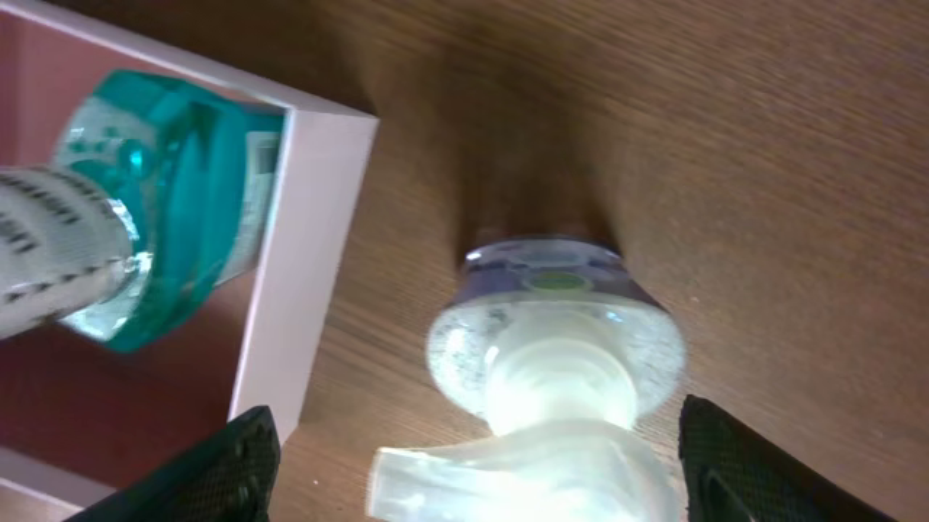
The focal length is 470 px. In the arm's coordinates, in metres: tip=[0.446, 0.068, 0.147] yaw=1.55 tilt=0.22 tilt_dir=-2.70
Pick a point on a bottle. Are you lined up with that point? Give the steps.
Bottle: pixel (137, 216)
Where the gripper would land: (476, 337)
Gap right in the picture ≈ -0.080 m
Gap up in the picture ≈ 0.039 m
Picture right, in the arm's axes = (cos(yaw), sin(yaw)) = (cos(1.55), sin(1.55)) = (0.021, 1.000)
Picture up, in the arm's axes = (-sin(yaw), cos(yaw)) = (-1.000, 0.021)
Move = gap right × picture right + gap up × picture up = -0.080 × (0.021, 1.000) + 0.039 × (-1.000, 0.021) = (-0.041, -0.079) m
New position = tip + move = (0.446, 0.068) + (-0.041, -0.079) = (0.405, -0.011) m
Length of the move = √((-0.041)² + (-0.079)²) = 0.089 m
Lined up (within 0.02 m)? 0.089 ≥ 0.02, so no
